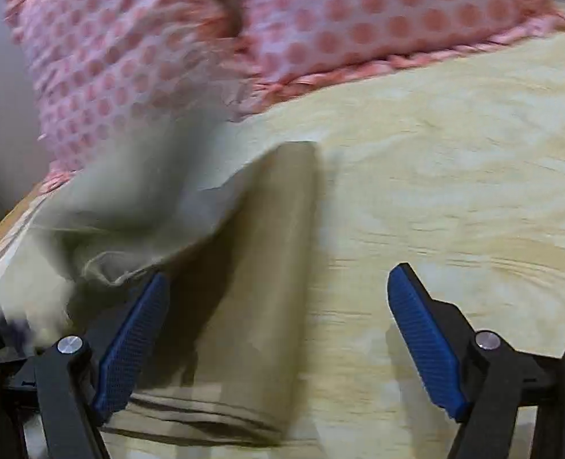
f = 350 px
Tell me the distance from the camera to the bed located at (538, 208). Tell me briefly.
I'd estimate 15.3cm.
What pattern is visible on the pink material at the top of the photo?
Rows of darker pink dots
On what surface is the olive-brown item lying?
It is lying on a pale yellowish sheet with a faint pattern, on what appears to be a bed.
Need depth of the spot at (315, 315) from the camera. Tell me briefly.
It's 17.2cm away.
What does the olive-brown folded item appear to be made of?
Fabric
